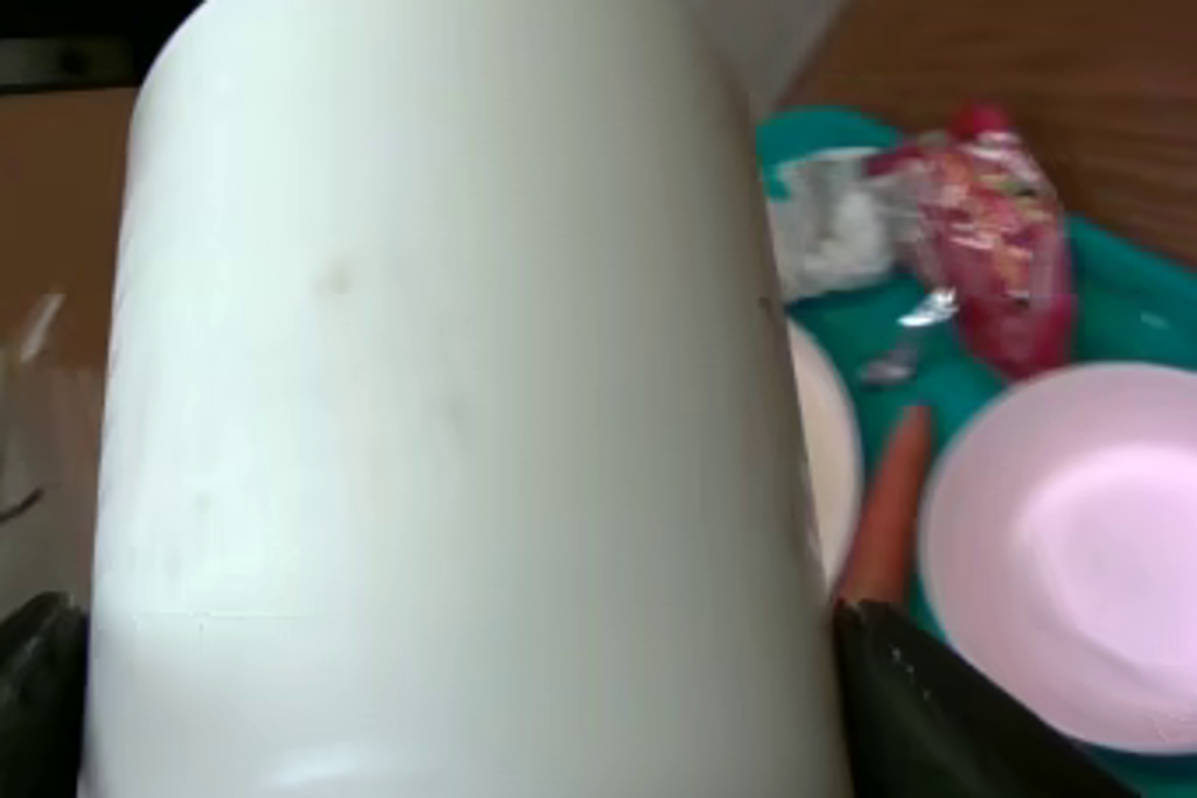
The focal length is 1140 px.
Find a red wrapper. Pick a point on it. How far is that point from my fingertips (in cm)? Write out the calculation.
Where the fingertips would meet: at (456, 664), depth ≈ 9.5 cm
Red wrapper: at (971, 194), depth ≈ 45.6 cm
Forward = object depth − fingertip depth = 45.6 − 9.5 = 36.1 cm
Right of the fingertips ≈ 20.7 cm
Down from the fingertips ≈ -5.6 cm
Straight-line distance = √(forward² + right² + down²) = √(36.1² + 20.7² + (-5.6)²) = 42.0 cm
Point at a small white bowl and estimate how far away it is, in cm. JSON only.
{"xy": [1142, 533], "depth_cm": 38.1}
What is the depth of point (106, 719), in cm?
8.7
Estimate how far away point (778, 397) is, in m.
0.10
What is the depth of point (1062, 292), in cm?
42.1
